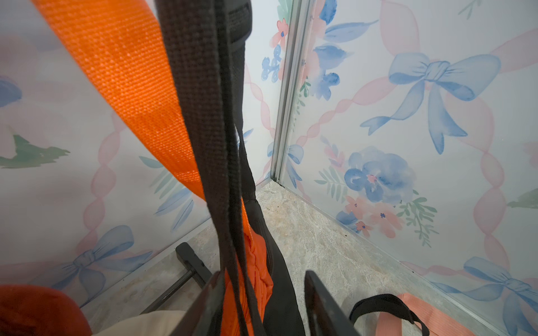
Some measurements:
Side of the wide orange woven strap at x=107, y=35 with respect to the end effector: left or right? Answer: Left.
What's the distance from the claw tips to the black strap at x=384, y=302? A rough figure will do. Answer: Approximately 0.38m.
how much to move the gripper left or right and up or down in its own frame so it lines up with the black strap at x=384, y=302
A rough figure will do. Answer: Right by 0.22m / down by 0.27m.
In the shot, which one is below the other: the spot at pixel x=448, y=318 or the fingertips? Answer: The spot at pixel x=448, y=318.
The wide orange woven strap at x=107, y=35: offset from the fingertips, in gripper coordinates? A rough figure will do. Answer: Left by 0.06m / up by 0.10m / forward by 0.02m.
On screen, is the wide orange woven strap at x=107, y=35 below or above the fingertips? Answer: Above.
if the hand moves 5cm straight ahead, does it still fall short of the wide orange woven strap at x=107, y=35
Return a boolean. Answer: False
